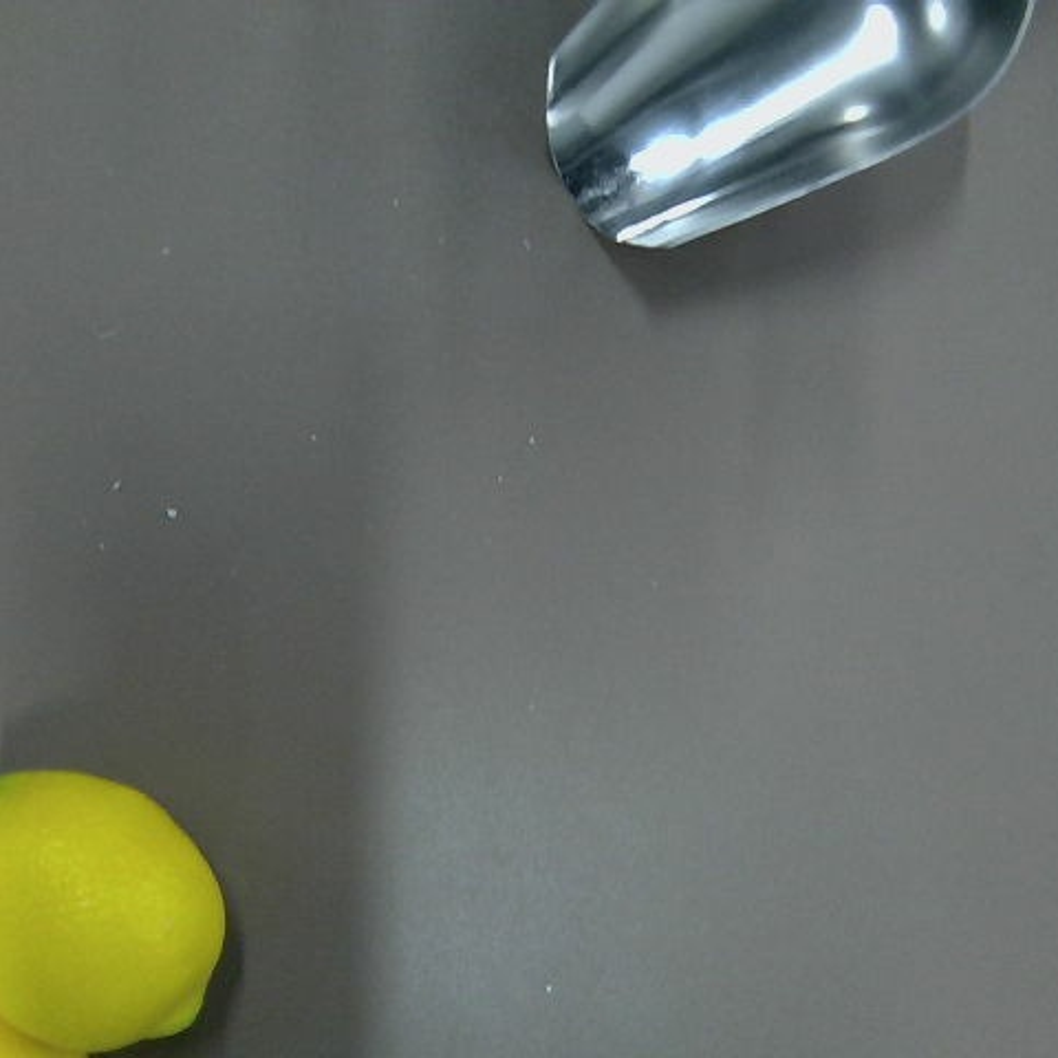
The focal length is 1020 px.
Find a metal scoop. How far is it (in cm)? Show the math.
Pixel: (702, 115)
Endpoints: (547, 123), (946, 123)
Span in the image = 946 - 547 = 399 px
Actual span ≈ 11.9 cm
Distance from the camera = focal length × actual span / span in the image = 1020 × 11.9 / 399 = 30.4 cm
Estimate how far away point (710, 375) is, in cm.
33.2
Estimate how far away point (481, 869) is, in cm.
33.7
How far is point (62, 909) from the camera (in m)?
0.274
